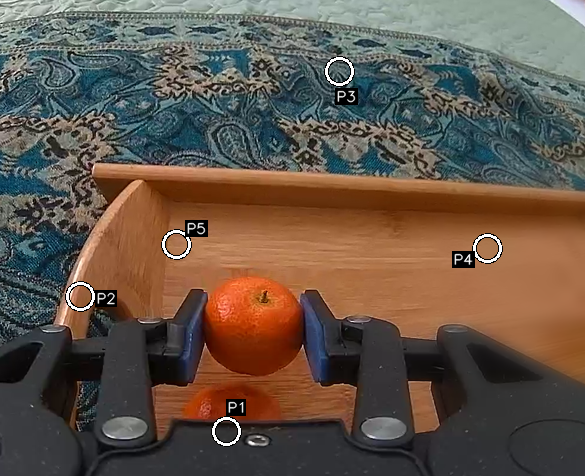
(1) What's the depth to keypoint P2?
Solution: ~155mm.
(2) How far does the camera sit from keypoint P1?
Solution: ~64mm.
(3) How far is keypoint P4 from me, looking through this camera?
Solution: ~255mm.
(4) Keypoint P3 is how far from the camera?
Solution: ~381mm.
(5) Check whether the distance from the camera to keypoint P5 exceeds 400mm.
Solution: No.
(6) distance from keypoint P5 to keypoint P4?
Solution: ~183mm.
